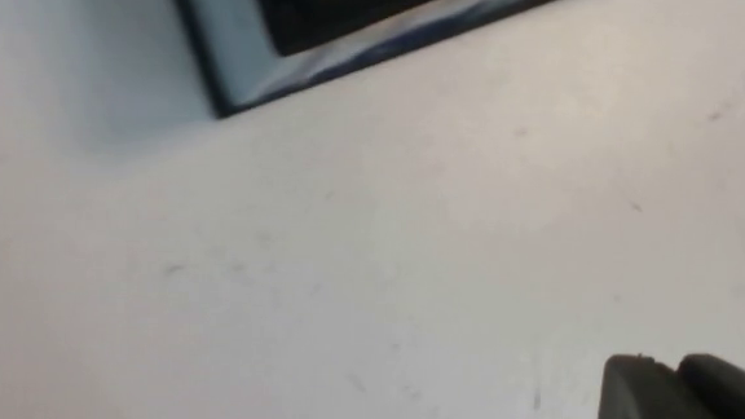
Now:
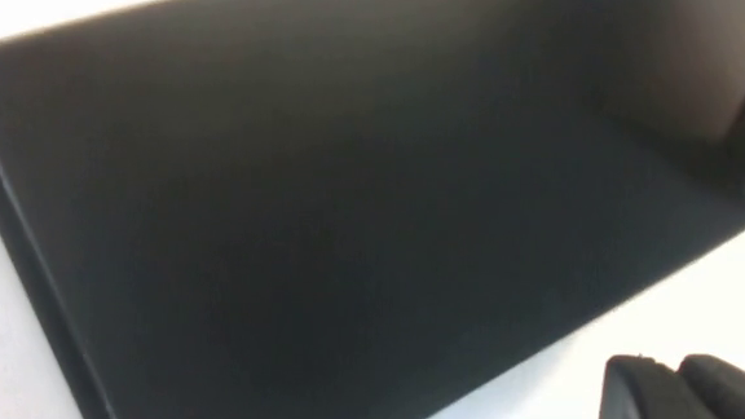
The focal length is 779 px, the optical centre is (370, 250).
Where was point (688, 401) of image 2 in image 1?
on the gripper
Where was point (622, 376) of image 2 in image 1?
on the gripper
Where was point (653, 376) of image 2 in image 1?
on the gripper
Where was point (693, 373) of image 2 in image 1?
on the gripper
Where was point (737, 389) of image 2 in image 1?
on the gripper
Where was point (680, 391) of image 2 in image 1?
on the gripper
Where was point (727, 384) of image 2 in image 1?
on the gripper
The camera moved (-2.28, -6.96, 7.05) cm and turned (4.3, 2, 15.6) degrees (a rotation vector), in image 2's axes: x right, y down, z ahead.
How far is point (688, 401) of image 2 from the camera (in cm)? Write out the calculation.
Match in image 1: it moves with the camera, so can't triangulate
Estimated depth ≈ 9.1 cm
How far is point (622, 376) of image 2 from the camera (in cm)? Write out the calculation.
Match in image 1: it moves with the camera, so can't triangulate
Estimated depth ≈ 10.7 cm
